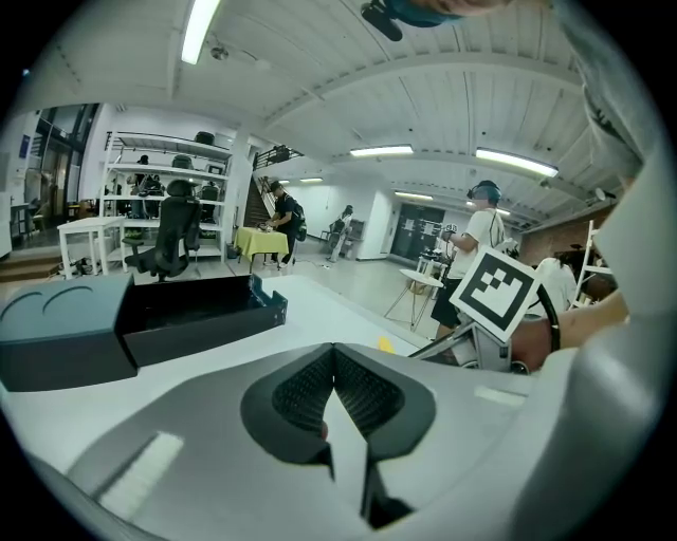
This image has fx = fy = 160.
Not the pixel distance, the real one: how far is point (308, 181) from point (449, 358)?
approximately 6.51 m

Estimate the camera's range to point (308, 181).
approximately 5.59 m

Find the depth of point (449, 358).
approximately 0.13 m

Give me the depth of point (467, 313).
approximately 0.12 m

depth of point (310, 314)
approximately 0.34 m

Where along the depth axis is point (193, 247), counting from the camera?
approximately 1.59 m

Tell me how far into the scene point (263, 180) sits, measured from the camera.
approximately 5.66 m

